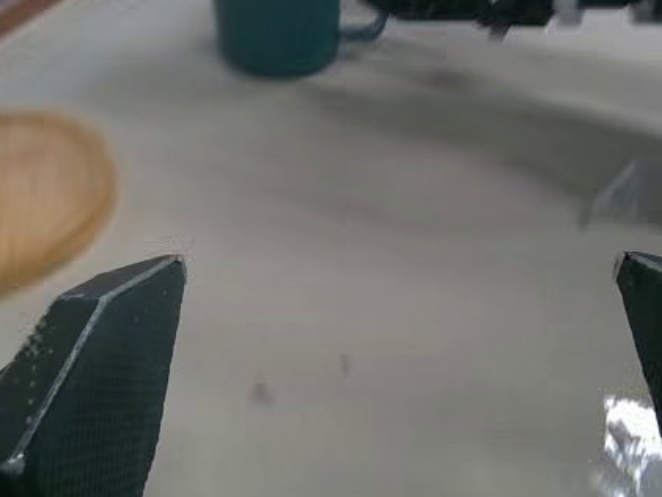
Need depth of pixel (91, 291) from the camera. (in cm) 7.7 cm.
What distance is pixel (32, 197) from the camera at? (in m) 0.263 m.
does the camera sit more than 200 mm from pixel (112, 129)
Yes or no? Yes.
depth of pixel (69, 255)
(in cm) 24.7 cm.
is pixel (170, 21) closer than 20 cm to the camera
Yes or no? No.
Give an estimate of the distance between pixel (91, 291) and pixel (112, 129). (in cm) 26.3 cm.
